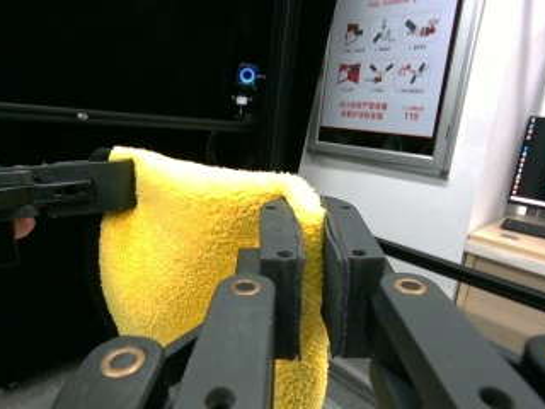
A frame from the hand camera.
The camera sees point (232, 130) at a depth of 141 cm.
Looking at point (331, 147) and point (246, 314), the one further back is point (331, 147).
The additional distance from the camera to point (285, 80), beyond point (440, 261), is 36 cm.
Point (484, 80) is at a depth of 118 cm.
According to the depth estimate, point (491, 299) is 126 cm from the camera.
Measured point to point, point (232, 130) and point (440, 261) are 85 cm apart.
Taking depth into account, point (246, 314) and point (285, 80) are 142 cm apart.
